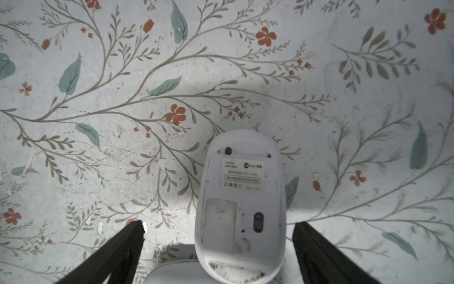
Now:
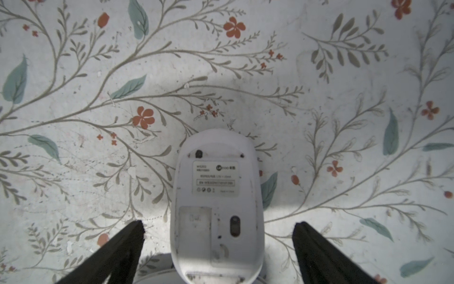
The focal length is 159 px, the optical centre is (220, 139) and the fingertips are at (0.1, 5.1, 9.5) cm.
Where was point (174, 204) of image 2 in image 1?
[202, 196]
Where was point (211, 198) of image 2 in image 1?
[237, 194]
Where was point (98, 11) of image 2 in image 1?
[145, 18]
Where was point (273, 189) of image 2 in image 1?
[293, 192]
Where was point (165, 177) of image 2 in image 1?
[191, 171]
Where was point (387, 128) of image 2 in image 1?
[416, 142]
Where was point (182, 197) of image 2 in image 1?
[210, 190]
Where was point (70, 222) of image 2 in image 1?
[103, 205]
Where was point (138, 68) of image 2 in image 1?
[175, 69]
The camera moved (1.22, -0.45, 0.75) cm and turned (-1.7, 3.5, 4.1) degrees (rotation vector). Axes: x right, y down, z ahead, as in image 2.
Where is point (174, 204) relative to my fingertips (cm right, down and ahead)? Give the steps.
Same point in image 1: (202, 196)
Lens distortion: small
Without the rotation = (202, 196) rotated by (1.7, -3.5, -4.1) degrees = (196, 193)
Disparity in x = 196 - 174 = 22 px
Pixels from centre = 196 - 220 = -24 px
Depth = (focal length * move right - pixels from centre * move ahead) / disparity = (159 * 1.22 - (-24) * 0.75) / 22 = (193.98 - (-18)) / 22 = 211.98 / 22 = 9.6 cm
Right of the camera ~ -2.8 cm
Down from the camera ~ 3.7 cm
Offset = (right, down, depth) - fingertips = (-2.8, 3.7, 9.6) - (0.1, 5.1, 9.5) = (-2.9, -1.4, 0.1) cm
Between the fingers? maybe
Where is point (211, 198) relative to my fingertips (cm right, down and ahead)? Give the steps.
Same point in image 1: (237, 194)
Lens distortion: small
Without the rotation = (237, 194) rotated by (1.7, -3.5, -4.1) degrees = (231, 188)
Disparity in x = 231 - 211 = 20 px
Pixels from centre = 231 - 220 = 11 px
Depth = (focal length * move right - pixels from centre * move ahead) / disparity = (159 * 1.22 - 11 * 0.75) / 20 = (193.98 - 8.25) / 20 = 185.73 / 20 = 9.3 cm
Right of the camera ~ -0.5 cm
Down from the camera ~ 3.2 cm
Offset = (right, down, depth) - fingertips = (-0.5, 3.2, 9.3) - (0.1, 5.1, 9.5) = (-0.6, -1.9, -0.2) cm
Between the fingers? maybe
